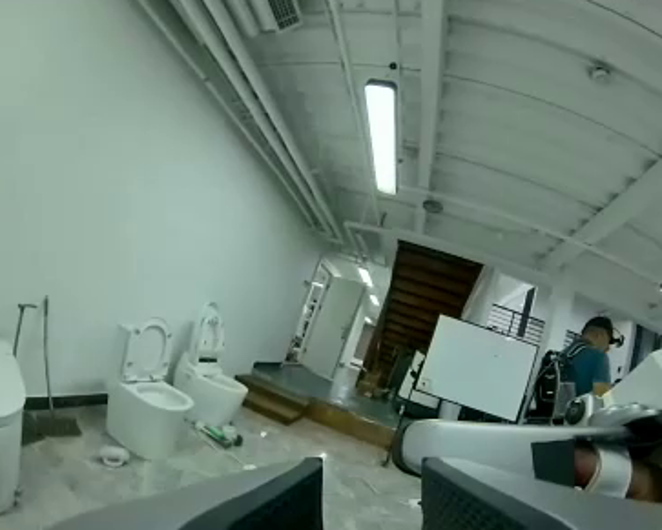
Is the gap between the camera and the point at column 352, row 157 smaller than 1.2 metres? no
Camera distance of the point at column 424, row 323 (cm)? The point at column 424, row 323 lies at roughly 451.8 centimetres from the camera.
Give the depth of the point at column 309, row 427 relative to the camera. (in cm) From the viewpoint of this photo, the point at column 309, row 427 is 268.4 centimetres away.
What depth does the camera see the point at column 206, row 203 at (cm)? Looking through the camera, the point at column 206, row 203 is about 237.9 centimetres away.
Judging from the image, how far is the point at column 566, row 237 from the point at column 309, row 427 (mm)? The straight-line distance between the point at column 566, row 237 and the point at column 309, row 427 is 3310 millimetres.
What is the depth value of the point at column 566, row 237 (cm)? In camera coordinates, the point at column 566, row 237 has a depth of 210.7 centimetres.
